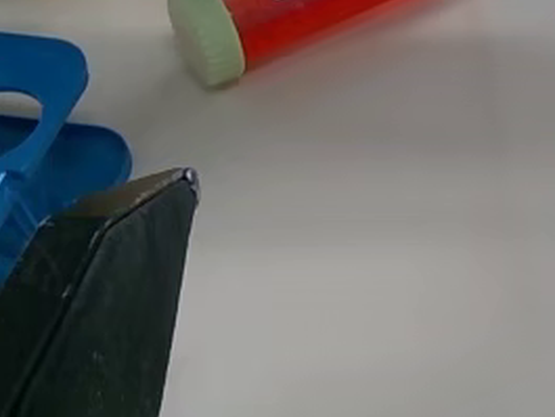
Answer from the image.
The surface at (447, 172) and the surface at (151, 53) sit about 4.5 inches from each other.
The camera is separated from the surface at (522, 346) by 8.2 inches.
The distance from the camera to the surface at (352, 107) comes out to 10.5 inches.
